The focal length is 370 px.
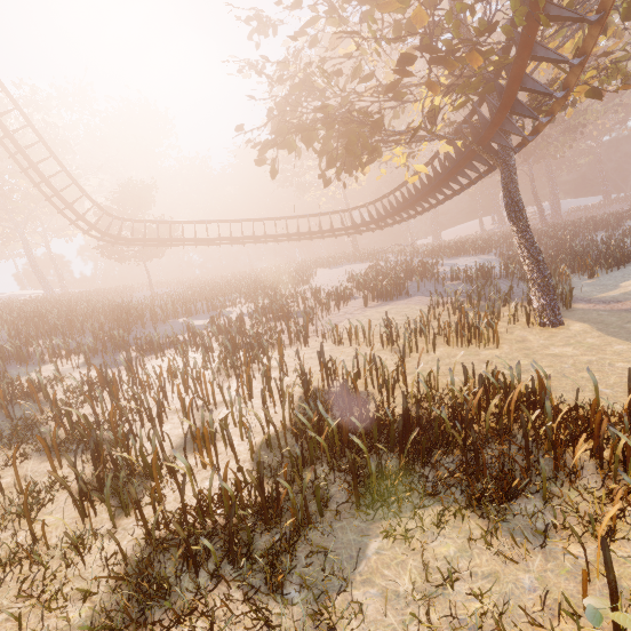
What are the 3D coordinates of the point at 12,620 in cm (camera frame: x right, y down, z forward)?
(-404, 405, 462)

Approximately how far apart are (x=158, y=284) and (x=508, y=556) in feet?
174

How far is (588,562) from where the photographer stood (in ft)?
14.3

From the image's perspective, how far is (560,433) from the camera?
22.2 ft

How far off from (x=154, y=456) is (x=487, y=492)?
5.67 meters

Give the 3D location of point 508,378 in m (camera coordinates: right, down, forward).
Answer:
(5.08, 1.69, 9.71)

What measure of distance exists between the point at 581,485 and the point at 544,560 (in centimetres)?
160

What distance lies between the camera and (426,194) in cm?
1962

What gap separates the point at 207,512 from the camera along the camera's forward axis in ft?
20.1

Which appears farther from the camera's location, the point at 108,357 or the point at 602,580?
the point at 108,357

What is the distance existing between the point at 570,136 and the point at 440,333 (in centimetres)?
5285

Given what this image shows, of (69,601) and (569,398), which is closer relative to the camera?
(69,601)

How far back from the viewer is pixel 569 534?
4803mm

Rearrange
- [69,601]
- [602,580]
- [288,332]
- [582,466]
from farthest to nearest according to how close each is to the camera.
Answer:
[288,332]
[582,466]
[69,601]
[602,580]

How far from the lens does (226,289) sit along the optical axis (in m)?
32.5

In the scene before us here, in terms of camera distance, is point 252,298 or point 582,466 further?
point 252,298

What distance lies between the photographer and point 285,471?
619 cm

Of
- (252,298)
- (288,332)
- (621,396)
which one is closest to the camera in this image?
(621,396)

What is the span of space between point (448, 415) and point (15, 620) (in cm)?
785

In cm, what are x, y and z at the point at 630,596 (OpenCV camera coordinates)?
(357, 319, 409)

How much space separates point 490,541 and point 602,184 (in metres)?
90.3

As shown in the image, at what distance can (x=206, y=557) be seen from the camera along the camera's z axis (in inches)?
209

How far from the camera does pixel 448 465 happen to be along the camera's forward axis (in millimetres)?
6811
